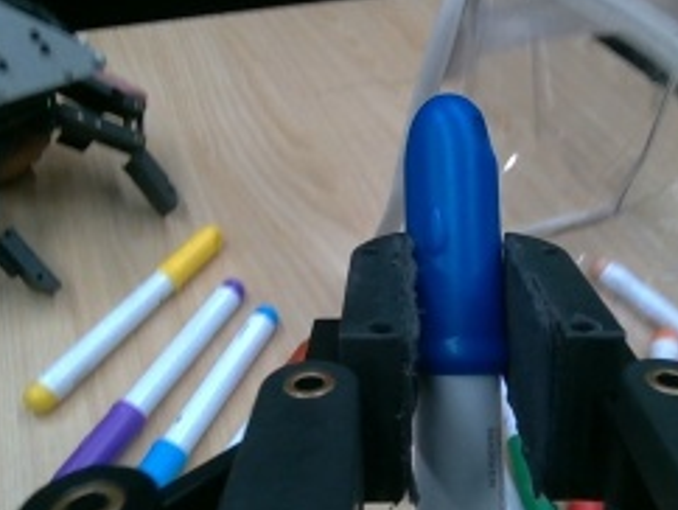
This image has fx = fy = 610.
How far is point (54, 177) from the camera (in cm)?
39.9
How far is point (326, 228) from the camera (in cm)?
39.5
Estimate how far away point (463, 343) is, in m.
0.098
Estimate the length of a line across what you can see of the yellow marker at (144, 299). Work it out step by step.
Real size ≈ 13.1 cm
Endpoints: (29, 408), (217, 231)
Apparent size = √((217 - 29)² + (408 - 231)²) = 258 px
